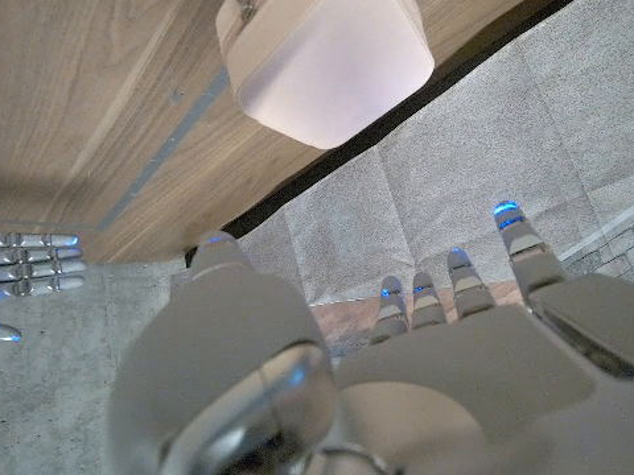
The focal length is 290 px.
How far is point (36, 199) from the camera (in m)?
0.477
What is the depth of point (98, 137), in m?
0.393
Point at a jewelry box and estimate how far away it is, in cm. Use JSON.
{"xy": [328, 63], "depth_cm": 15.0}
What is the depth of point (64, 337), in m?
0.686
